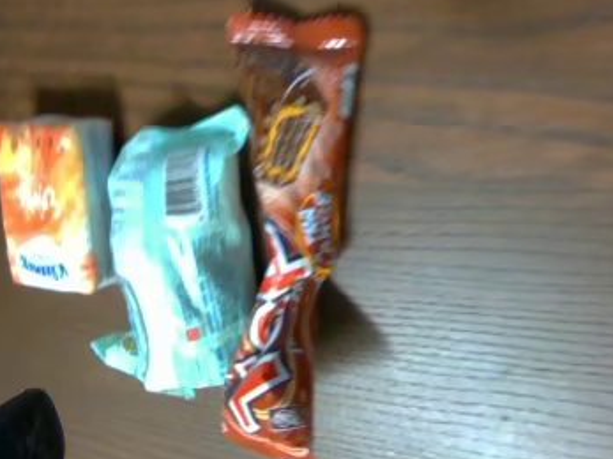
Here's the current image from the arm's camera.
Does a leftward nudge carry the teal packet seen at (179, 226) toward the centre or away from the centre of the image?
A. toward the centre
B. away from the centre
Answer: B. away from the centre
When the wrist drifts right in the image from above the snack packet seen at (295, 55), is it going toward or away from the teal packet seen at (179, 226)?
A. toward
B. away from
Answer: B. away from
